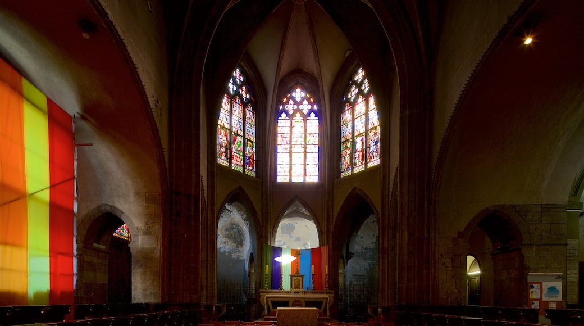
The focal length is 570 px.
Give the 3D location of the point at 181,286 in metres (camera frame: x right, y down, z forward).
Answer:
(-2.97, 3.31, 15.36)

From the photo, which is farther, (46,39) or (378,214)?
(378,214)

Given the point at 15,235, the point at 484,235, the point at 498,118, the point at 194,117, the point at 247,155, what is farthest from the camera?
the point at 247,155

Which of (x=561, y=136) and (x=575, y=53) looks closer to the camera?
(x=575, y=53)

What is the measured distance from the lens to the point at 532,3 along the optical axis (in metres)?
9.85

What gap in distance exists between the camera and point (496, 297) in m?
16.4

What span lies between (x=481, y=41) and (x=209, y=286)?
566 inches

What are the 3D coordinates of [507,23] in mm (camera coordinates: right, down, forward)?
(4051, -2607, 10773)

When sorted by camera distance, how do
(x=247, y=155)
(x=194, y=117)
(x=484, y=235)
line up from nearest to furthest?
(x=194, y=117), (x=484, y=235), (x=247, y=155)

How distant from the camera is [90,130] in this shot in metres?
14.3

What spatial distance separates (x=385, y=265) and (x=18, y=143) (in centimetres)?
1478

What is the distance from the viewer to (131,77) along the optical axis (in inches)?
493

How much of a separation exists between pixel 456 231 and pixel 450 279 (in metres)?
1.30

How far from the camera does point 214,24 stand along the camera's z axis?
16656mm

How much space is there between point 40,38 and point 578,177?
15.4 metres

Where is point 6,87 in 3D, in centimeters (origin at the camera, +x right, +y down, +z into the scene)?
(-525, -139, 1056)

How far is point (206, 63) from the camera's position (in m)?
21.9

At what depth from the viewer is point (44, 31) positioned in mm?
11016

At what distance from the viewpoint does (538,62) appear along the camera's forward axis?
12055mm

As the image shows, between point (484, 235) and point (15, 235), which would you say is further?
point (484, 235)

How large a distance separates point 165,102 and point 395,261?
10.7 m

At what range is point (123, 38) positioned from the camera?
11.7 m

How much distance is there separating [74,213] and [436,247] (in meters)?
9.45
